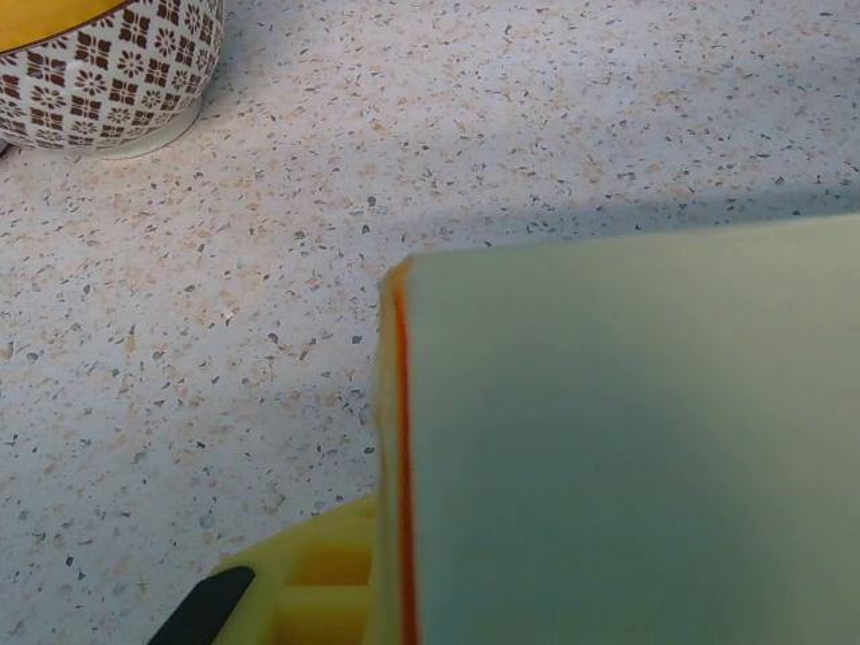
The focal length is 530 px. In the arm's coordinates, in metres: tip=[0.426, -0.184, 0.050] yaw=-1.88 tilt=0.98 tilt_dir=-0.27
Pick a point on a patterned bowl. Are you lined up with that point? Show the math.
Patterned bowl: pixel (112, 86)
Where the gripper would land if lowered vertically: (446, 540)
Gap right in the picture ≈ -0.096 m
Gap up in the picture ≈ 0.117 m
Picture right, in the arm's axes = (cos(yaw), sin(yaw)) = (cos(-1.88), sin(-1.88)) = (-0.304, -0.953)
Picture up, in the arm's axes = (-sin(yaw), cos(yaw)) = (0.953, -0.304)
Move = gap right × picture right + gap up × picture up = -0.096 × (-0.304, -0.953) + 0.117 × (0.953, -0.304) = (0.141, 0.056) m
Target = tip + move = (0.426, -0.184) + (0.141, 0.056) = (0.567, -0.128) m
Length of the move = √(0.141² + 0.056²) = 0.152 m
Lined up (within 0.02 m)? 0.152 ≥ 0.02, so no
